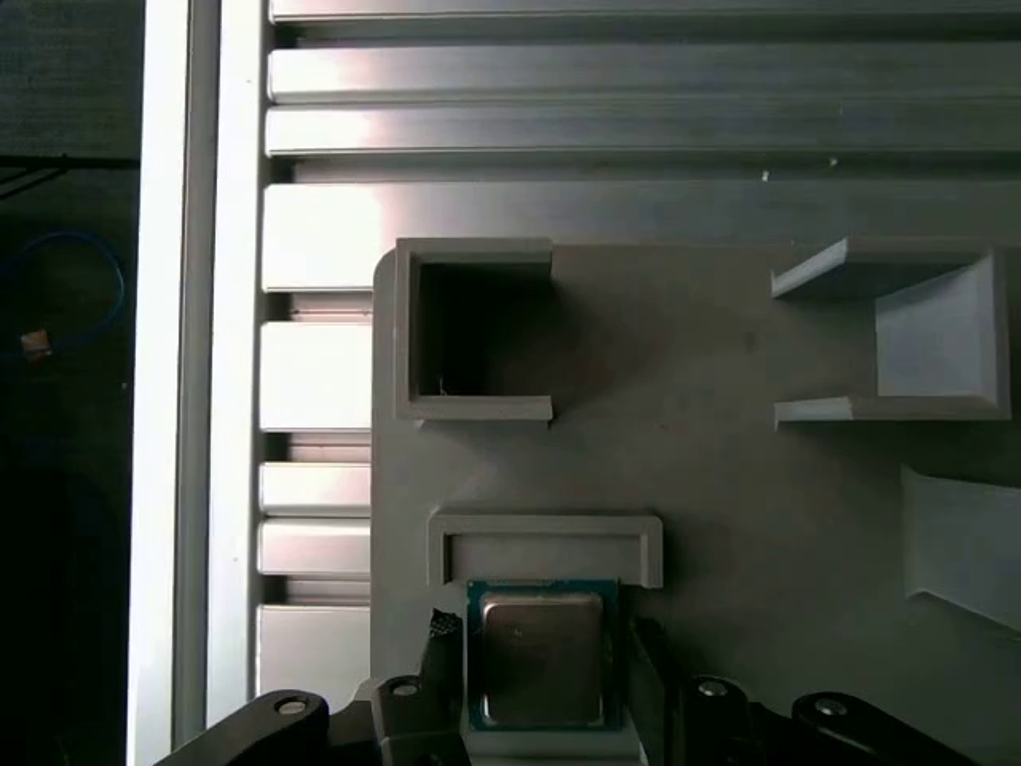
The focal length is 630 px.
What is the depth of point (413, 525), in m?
0.17
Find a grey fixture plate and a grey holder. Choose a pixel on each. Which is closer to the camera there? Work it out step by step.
Grey fixture plate: at (664, 355), depth ~ 16.9 cm
Grey holder: at (934, 288), depth ~ 14.4 cm
Compare the depths: 14.4 < 16.9
Closer to the camera: grey holder
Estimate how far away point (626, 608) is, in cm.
16.1
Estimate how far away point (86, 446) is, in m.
1.05
